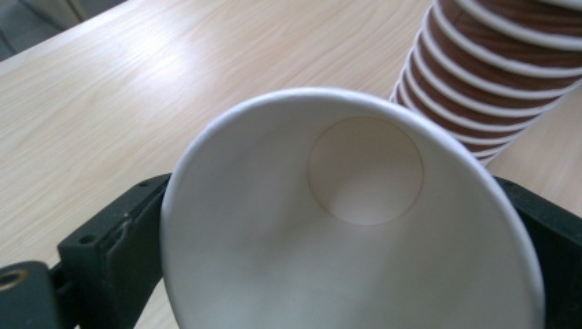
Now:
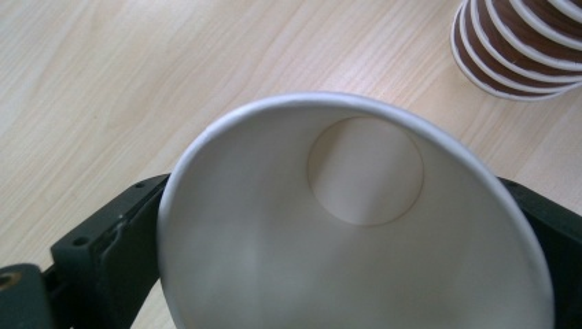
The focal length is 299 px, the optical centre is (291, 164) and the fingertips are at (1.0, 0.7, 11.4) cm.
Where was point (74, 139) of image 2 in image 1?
[40, 188]
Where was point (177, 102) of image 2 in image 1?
[148, 164]
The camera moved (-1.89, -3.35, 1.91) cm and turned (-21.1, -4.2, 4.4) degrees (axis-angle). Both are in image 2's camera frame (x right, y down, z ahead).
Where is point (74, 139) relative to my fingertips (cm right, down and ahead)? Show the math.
In image 1: (40, 188)
Lens distortion: small
Without the rotation = (40, 188) rotated by (21.1, 4.2, -4.4) degrees = (68, 96)
Parallax in y = 96 - 139 = -43 px
Pixels from centre = 96 - 164 = -68 px
Depth = (focal length · move down - pixels from centre · move ahead) / parallax = (299 · (-3.35) - (-68) · 1.91) / (-43) = (-1001.65 - (-129.88)) / (-43) = -871.77 / (-43) = 20.3 cm
Right of the camera ≈ -14.9 cm
Down from the camera ≈ -1.8 cm
From the fingertips = (right, down, depth) - fingertips = (-14.9, -1.8, 20.3) - (1.0, 0.7, 11.4) = (-15.9, -2.5, 8.9) cm
Between the fingers? no
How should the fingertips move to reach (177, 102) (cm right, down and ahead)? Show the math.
In image 1: (148, 164)
Lens distortion: small
Without the rotation = (148, 164) rotated by (21.1, 4.2, -4.4) degrees = (162, 62)
Parallax in y = 62 - 102 = -40 px
Pixels from centre = 62 - 164 = -102 px
Depth = (focal length · move down - pixels from centre · move ahead) / parallax = (299 · (-3.35) - (-102) · 1.91) / (-40) = (-1001.65 - (-194.82)) / (-40) = -806.83 / (-40) = 20.2 cm
Right of the camera = (x - centre x) · depth / focal length = (177 - 291) · 20.2 / 299 = -7.7 cm
Down from the camera = (y - centre y) · depth / focal length = (102 - 164) · 20.2 / 299 = -4.2 cm
From the fingertips = (right, down, depth) - fingertips = (-7.7, -4.2, 20.2) - (1.0, 0.7, 11.4) = (-8.7, -4.9, 8.8) cm
Between the fingers? no
